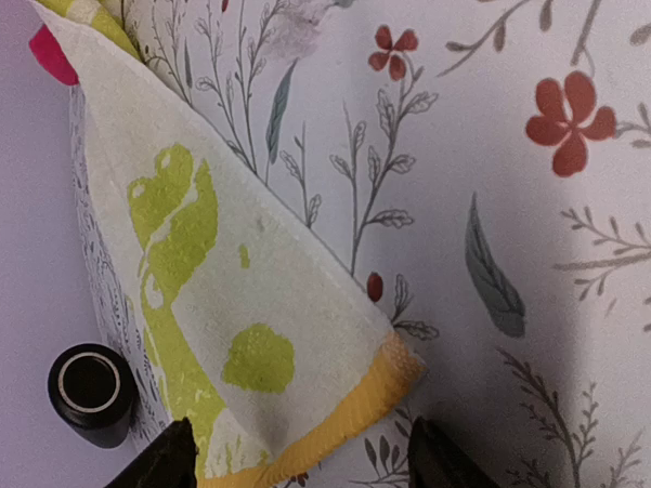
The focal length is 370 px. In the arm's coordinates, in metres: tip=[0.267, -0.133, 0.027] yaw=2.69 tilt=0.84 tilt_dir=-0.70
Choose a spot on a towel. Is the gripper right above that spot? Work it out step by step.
Towel: pixel (272, 350)
Going straight down, the gripper lands at: (350, 409)
Offset right in the image ≈ -0.038 m
Offset up in the image ≈ 0.006 m
Image right, in the arm's axes = (cos(yaw), sin(yaw)) = (cos(2.69), sin(2.69)) = (-0.900, 0.436)
Image up, in the arm's axes = (-sin(yaw), cos(yaw)) = (-0.436, -0.900)
Move = offset right × image right + offset up × image up = -0.038 × (-0.900, 0.436) + 0.006 × (-0.436, -0.900) = (0.032, -0.022) m
New position = tip + move = (0.267, -0.133) + (0.032, -0.022) = (0.299, -0.155) m
Distance to move = √(0.032² + (-0.022)²) = 0.039 m
Lined up (within 0.02 m)? 0.039 ≥ 0.02, so no
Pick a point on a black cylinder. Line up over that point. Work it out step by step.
Black cylinder: pixel (91, 385)
Going straight down, the gripper lands at: (350, 409)
Offset right in the image ≈ -0.295 m
Offset up in the image ≈ -0.139 m (measured parallel to the ground, though from here the point appears above the landing spot)
Image right, in the arm's axes = (cos(yaw), sin(yaw)) = (cos(2.69), sin(2.69)) = (-0.900, 0.436)
Image up, in the arm's axes = (-sin(yaw), cos(yaw)) = (-0.436, -0.900)
Move = offset right × image right + offset up × image up = -0.295 × (-0.900, 0.436) + (-0.139) × (-0.436, -0.900) = (0.326, -0.004) m
New position = tip + move = (0.267, -0.133) + (0.326, -0.004) = (0.593, -0.137) m
Distance to move = √(0.326² + (-0.004)²) = 0.326 m
Lined up already (within 0.02 m)? 0.326 ≥ 0.02, so no
